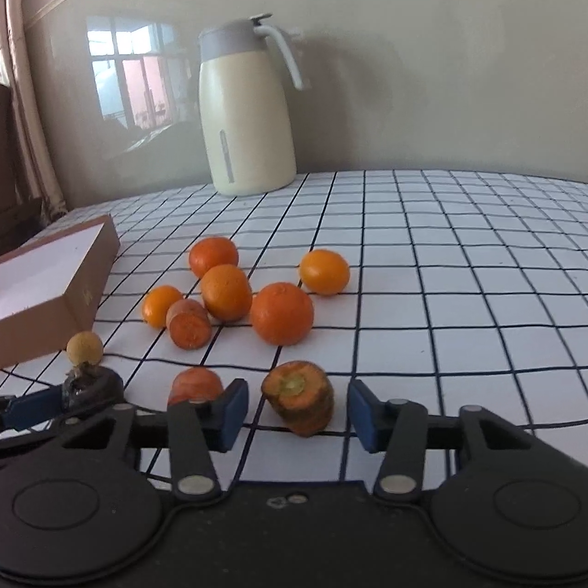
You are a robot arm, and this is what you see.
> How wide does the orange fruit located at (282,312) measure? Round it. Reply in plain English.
Maybe 4 centimeters.
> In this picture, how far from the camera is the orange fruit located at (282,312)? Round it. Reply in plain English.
About 20 centimeters from the camera.
